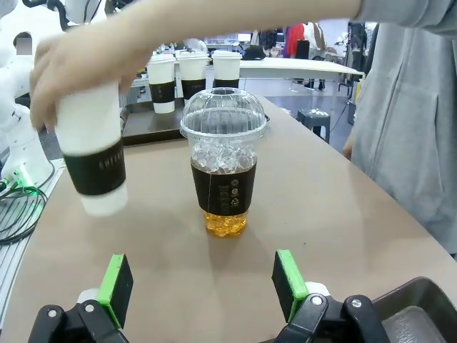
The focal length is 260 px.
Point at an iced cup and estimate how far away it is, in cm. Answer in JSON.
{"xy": [223, 121], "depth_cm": 23.6}
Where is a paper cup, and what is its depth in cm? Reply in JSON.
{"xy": [161, 66], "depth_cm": 65.5}
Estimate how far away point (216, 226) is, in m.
0.312
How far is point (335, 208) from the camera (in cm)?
37.0
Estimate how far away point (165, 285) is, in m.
0.260
